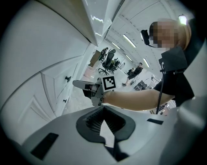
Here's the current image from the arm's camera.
(1) Find out if the knob @ [67, 78] is farther than 0.1 m from the camera
Solution: yes
(2) Estimate the distance from the camera to the spot at [125, 59].
Solution: 5.47 m
(3) Can you measure the spot at [96, 59] to the knob @ [67, 78]?
Solution: 1.63 m
(4) The spot at [126, 60] is how far from the camera?
Solution: 5.51 m
(5) How far from the camera would you say the spot at [109, 62] is?
Solution: 2.00 m
(6) Quick one: depth of the spot at [89, 81]?
Solution: 1.30 m
